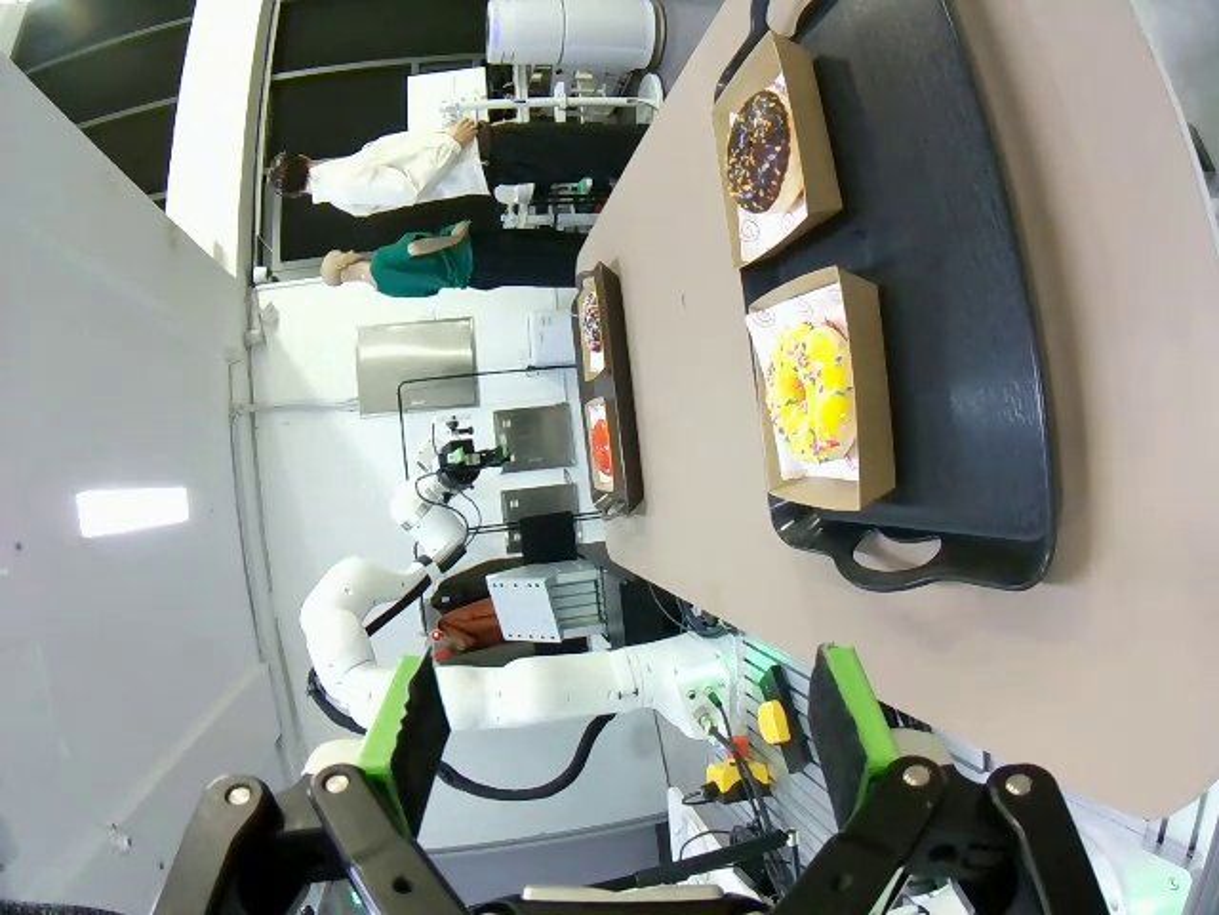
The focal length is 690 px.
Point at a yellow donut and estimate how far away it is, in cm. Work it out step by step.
Pixel: (810, 382)
Endpoints: (806, 322), (815, 461)
Size in the image = √((815 − 806)² + (461 − 322)²) = 139 px
Physical size ≈ 9.1 cm
Distance = focal length × physical size / size in the image = 690 × 9.1 / 139 = 45.2 cm
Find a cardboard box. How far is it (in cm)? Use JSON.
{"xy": [776, 58], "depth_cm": 40.0}
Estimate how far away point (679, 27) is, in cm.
274.7
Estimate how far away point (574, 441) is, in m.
4.543
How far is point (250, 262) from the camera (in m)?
3.851
